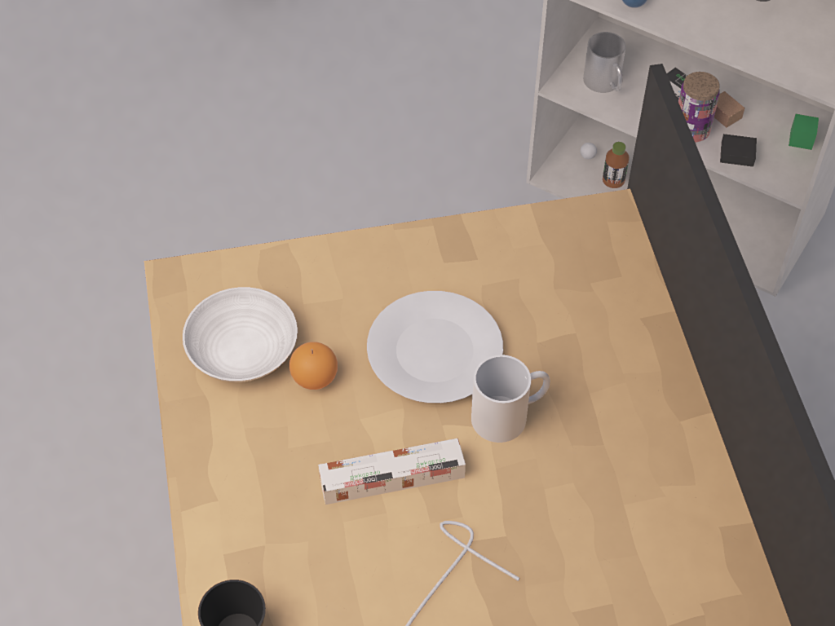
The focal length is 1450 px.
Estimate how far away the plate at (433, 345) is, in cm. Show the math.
Physical span ≈ 17.6 cm
Edge pixels: (385, 308), (473, 376)
Apparent span = √((473 - 385)² + (376 - 308)²) = 111 px
Depth = focal length × physical span / apparent span = 1450 × 17.6 / 111 = 229.9 cm
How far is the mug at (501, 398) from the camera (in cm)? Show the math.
Physical span ≈ 12.5 cm
Edge pixels: (483, 437), (520, 361)
Apparent span = √((520 - 483)² + (437 - 361)²) = 85 px
Depth = focal length × physical span / apparent span = 1450 × 12.5 / 85 = 213.2 cm
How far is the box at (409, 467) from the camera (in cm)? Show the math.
Physical span ≈ 20.1 cm
Edge pixels: (322, 484), (462, 457)
Apparent span = √((462 - 322)² + (484 - 457)²) = 143 px
Depth = focal length × physical span / apparent span = 1450 × 20.1 / 143 = 203.8 cm
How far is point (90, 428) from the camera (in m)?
3.019
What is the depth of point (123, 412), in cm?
304.2
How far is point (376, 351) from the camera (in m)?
2.172
